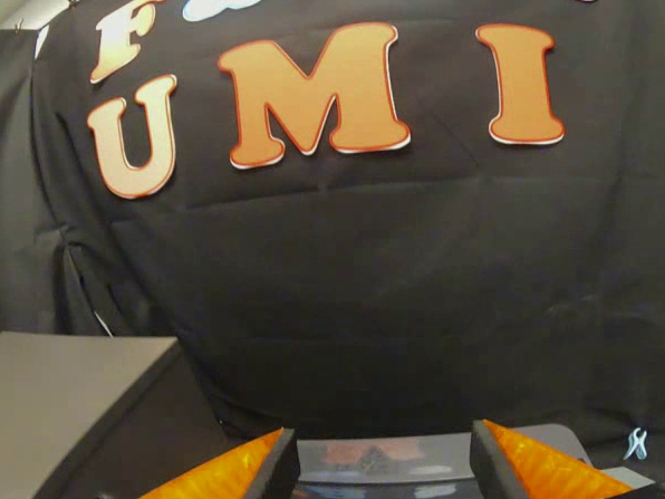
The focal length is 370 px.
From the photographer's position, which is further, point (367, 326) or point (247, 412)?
point (247, 412)

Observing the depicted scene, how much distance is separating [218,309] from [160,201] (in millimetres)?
369

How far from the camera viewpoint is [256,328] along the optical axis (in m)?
0.940

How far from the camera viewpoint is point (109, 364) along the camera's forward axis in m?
0.291

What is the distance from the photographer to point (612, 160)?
1.931 ft

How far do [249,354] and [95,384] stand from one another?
773 millimetres

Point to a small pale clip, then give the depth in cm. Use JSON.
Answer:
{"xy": [636, 444], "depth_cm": 67.8}

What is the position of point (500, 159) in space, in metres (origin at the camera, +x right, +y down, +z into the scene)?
(0.328, -0.218, 0.662)

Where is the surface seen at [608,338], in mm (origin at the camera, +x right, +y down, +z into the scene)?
(682, 238, 694)

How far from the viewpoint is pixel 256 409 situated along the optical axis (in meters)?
1.096

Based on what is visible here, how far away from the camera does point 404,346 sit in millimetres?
842

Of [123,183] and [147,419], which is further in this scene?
[123,183]

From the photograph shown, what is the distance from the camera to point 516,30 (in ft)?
1.867

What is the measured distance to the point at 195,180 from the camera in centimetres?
84.8

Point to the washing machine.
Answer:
(388,498)

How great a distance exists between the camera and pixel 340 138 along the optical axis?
73.4 centimetres

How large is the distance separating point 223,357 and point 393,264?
2.010 ft

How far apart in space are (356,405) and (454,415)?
0.284 metres

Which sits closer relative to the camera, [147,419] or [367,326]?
[147,419]
